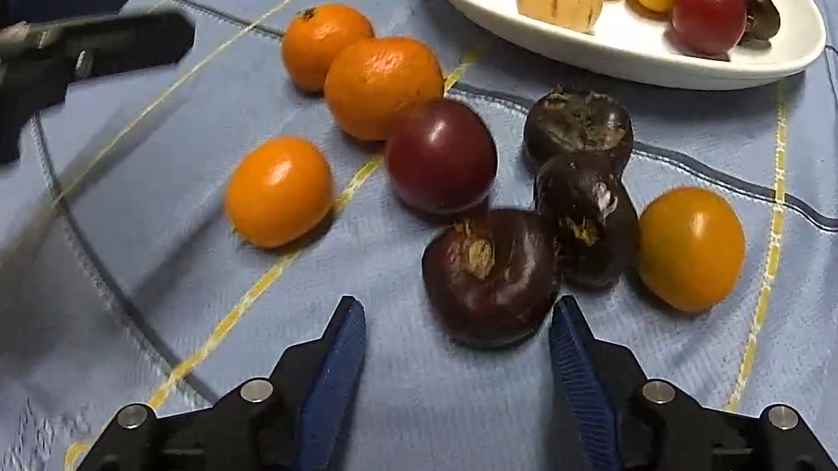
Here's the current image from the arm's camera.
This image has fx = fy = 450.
Is the dark red tomato at pixel column 441, row 156 narrow enough to go between the gripper's fingers at their full opening of 0.09 m?
Options: Yes | No
Yes
If the robot picked up the yellow-orange tomato at pixel column 692, row 248, which horizontal direction would it need to carry it to reach the dark red tomato at pixel column 441, row 156?
Options: left | right
left
Which way must the yellow-orange tomato at pixel column 692, row 248 move to reach the small orange tomato at pixel column 278, row 190, left or right?
Options: left | right
left
Up or down in the image: which way must the dark red tomato at pixel column 441, row 156 move to reach the yellow-orange tomato at pixel column 692, row 248?
Options: down | up
down
